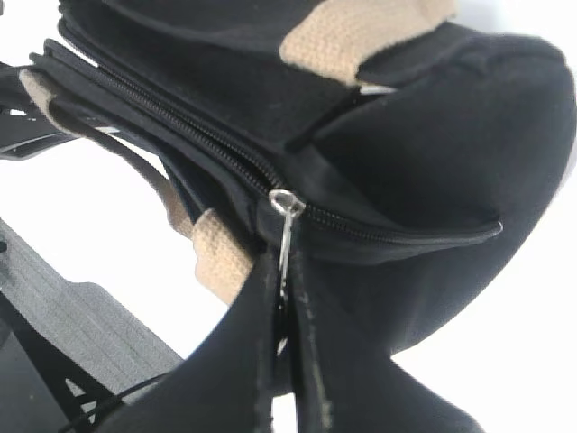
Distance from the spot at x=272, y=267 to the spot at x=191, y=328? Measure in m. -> 0.329 metres
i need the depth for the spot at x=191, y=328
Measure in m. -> 0.410 metres
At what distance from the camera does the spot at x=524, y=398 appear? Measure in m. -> 0.260 metres
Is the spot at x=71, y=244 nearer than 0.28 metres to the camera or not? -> no
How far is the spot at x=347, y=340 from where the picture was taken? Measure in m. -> 0.079 metres
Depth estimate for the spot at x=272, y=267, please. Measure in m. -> 0.109 metres
